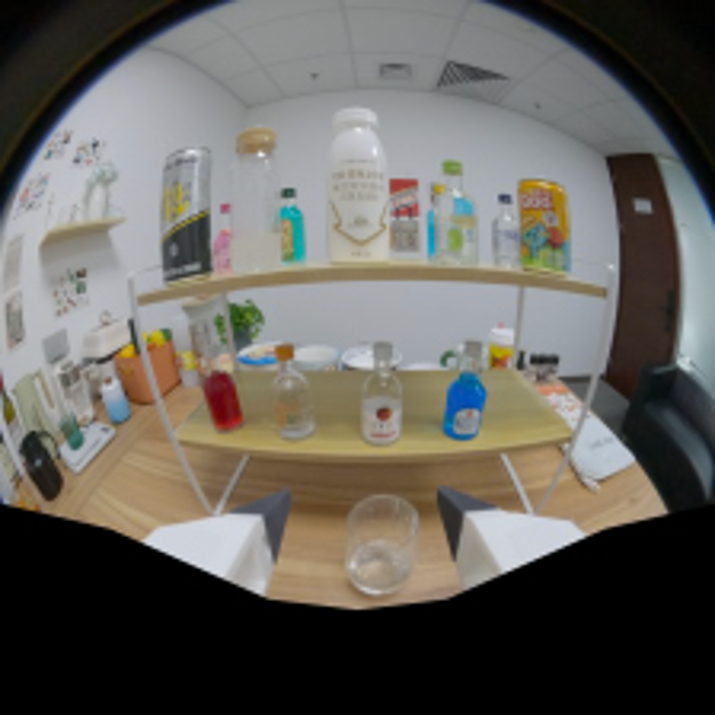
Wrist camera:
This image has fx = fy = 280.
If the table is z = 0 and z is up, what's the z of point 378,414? ~19.7 cm.
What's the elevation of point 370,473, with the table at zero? ~0.0 cm.
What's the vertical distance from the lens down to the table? ~33.7 cm.
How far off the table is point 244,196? ~39.7 cm.
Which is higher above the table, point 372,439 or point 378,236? Point 378,236.
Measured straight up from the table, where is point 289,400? ~20.7 cm.
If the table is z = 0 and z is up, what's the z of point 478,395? ~21.1 cm.
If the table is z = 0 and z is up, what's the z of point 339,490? ~0.0 cm.
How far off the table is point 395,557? ~11.6 cm.
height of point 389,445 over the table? ~15.9 cm.
